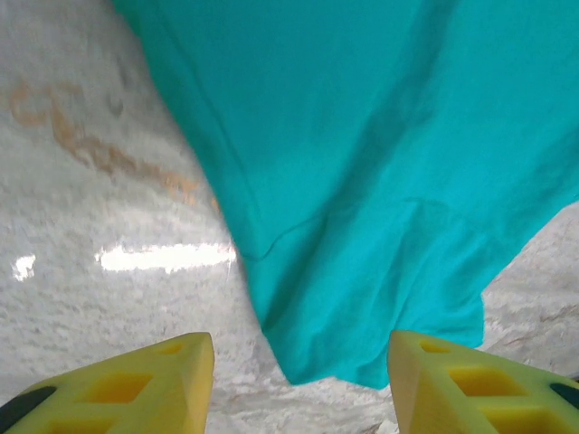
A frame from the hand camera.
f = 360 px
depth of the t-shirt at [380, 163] Around 16.0 centimeters
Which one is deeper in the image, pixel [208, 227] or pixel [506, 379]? Pixel [208, 227]
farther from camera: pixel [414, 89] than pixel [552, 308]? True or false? False
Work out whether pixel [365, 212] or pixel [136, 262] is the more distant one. Pixel [365, 212]
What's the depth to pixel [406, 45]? Around 14.8 centimeters
